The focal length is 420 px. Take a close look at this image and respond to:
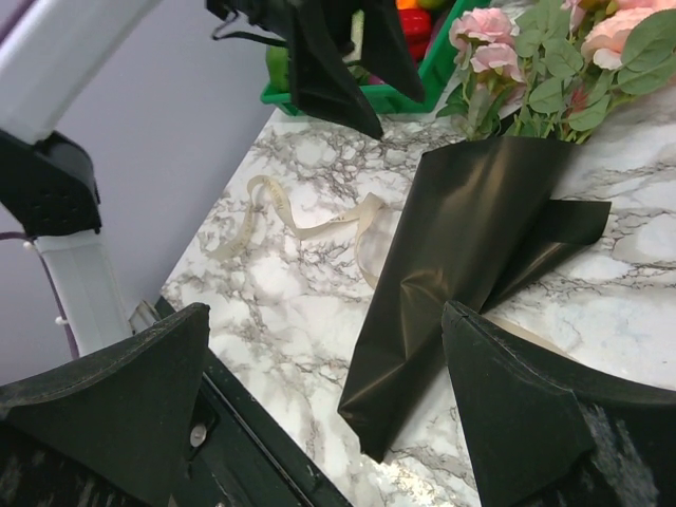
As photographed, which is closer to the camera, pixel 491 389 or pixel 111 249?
pixel 491 389

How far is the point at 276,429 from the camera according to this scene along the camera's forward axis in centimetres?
48.1

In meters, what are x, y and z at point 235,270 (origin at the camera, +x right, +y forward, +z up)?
(-0.172, 0.673, -0.025)

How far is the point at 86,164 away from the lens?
39.3cm

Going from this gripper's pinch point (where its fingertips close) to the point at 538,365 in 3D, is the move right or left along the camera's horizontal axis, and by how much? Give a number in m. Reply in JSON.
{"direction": "right", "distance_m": 0.047}

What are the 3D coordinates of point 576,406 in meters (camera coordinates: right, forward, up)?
(0.036, 0.063, -0.023)

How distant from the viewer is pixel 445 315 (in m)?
0.145

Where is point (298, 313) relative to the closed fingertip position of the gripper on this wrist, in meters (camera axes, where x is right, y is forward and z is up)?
(-0.049, 0.393, -0.055)

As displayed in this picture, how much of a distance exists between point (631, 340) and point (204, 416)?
19.51 inches

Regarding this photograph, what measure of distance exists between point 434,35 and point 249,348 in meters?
0.503

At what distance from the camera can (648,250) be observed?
0.331 m

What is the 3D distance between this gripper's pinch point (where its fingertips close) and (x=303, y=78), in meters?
0.249

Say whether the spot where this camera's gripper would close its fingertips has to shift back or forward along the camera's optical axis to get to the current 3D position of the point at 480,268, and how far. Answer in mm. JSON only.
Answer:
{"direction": "forward", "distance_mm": 207}

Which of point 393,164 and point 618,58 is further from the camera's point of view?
point 393,164

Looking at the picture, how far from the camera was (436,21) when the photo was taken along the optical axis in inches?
23.02

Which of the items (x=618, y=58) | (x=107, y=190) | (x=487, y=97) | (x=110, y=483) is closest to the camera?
(x=110, y=483)

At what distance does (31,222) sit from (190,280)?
0.399m

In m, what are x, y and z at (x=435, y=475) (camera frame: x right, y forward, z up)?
(0.081, 0.352, -0.188)

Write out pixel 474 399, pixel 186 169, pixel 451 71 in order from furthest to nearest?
pixel 186 169, pixel 451 71, pixel 474 399

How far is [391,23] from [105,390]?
0.352 metres

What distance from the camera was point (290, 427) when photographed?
0.467m

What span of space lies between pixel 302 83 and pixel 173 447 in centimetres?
29.7

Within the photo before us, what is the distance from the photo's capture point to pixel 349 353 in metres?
0.464

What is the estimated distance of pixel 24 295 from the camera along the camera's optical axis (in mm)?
697

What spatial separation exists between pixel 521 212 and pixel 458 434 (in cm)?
19.9

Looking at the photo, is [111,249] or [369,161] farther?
[111,249]

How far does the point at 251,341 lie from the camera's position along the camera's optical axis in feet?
1.881
